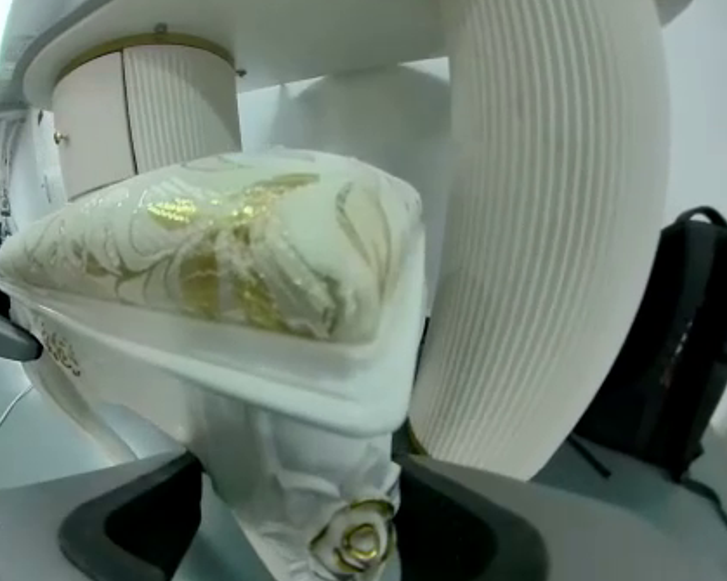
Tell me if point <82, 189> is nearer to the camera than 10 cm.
No.
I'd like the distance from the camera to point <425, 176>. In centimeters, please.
Roughly 66.0 cm.
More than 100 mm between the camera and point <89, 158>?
Yes.
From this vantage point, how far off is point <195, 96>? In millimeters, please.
Roughly 347 mm.
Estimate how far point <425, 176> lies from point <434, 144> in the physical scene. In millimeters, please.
Roughly 78 mm.
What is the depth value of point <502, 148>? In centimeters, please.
Roughly 25.6 cm.
